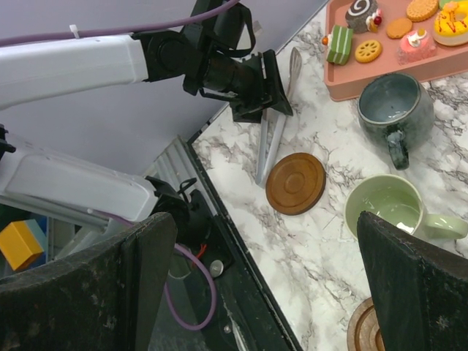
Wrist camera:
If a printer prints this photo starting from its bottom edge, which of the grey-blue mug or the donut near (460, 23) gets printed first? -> The grey-blue mug.
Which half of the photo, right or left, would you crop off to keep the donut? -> Left.
